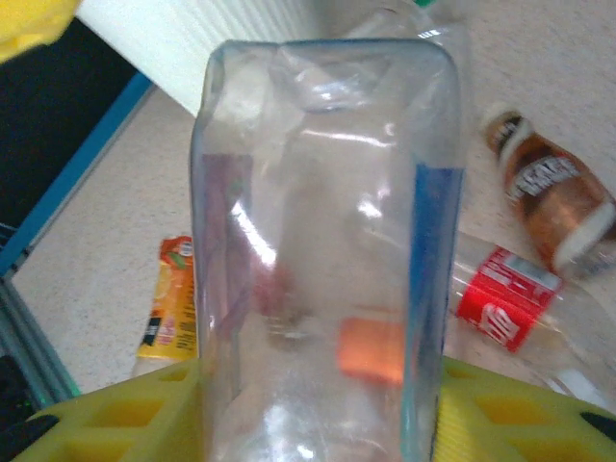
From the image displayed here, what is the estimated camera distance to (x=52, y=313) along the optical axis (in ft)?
1.67

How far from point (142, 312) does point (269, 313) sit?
42.7 centimetres

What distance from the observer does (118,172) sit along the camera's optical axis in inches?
22.51

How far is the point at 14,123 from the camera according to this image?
0.58 m

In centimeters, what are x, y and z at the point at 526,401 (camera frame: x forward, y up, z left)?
(6.9, -3.1, -4.0)

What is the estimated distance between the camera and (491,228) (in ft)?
1.05

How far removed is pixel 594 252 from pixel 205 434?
259 millimetres

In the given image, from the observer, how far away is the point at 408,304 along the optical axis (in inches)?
2.48

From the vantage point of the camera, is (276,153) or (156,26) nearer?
(276,153)

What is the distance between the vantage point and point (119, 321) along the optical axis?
45.4 cm

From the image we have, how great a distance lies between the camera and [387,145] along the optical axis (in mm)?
60

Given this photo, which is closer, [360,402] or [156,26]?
[360,402]

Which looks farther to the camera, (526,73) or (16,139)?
(16,139)

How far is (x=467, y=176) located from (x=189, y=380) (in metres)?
0.33

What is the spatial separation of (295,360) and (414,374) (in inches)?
0.82

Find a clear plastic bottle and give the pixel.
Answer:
[321,241]

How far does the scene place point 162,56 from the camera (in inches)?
14.15

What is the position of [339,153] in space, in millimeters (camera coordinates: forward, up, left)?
(63, 14, -5)
